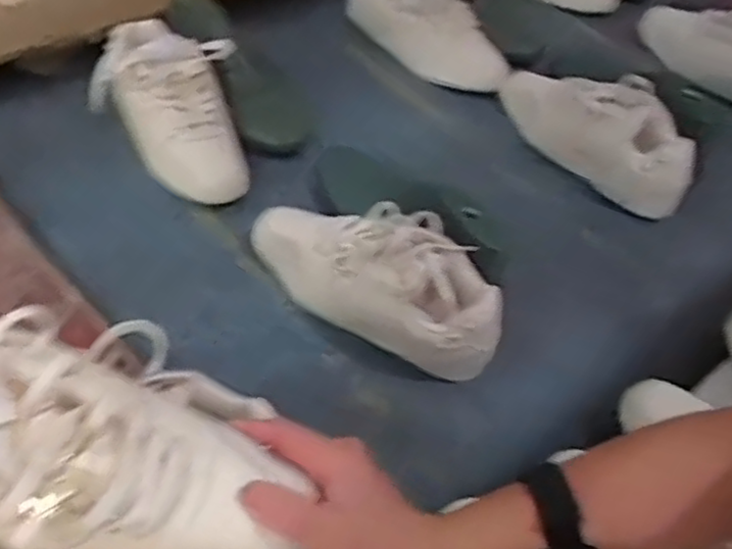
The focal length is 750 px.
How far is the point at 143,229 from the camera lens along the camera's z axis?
753 mm

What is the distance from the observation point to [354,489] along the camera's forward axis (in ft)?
1.382

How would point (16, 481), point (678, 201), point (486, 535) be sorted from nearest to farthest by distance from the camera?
point (16, 481) → point (486, 535) → point (678, 201)

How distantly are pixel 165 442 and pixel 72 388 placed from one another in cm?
5.5

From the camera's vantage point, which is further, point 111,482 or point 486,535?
point 486,535

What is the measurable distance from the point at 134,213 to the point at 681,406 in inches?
21.60

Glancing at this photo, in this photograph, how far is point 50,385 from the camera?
0.374m

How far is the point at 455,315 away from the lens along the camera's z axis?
0.652 meters

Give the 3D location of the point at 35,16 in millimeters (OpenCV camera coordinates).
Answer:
(-511, -398, 1157)

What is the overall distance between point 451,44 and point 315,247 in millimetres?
468

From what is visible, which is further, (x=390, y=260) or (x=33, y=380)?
(x=390, y=260)

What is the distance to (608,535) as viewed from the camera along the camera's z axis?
1.388 ft

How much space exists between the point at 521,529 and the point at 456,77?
742 mm

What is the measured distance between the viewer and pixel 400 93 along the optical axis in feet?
3.488

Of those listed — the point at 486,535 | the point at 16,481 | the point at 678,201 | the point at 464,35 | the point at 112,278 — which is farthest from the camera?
the point at 464,35

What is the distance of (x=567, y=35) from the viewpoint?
1123mm

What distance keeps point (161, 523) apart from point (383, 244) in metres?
0.364

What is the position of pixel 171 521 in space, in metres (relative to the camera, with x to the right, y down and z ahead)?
(-0.101, 0.129, 0.390)

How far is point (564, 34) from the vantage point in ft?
3.687

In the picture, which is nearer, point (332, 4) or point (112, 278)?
point (112, 278)

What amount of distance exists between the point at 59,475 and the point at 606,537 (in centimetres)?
29.8

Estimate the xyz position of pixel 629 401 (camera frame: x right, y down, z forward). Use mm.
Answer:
(228, 110, 650)

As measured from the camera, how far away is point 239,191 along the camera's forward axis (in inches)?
32.13
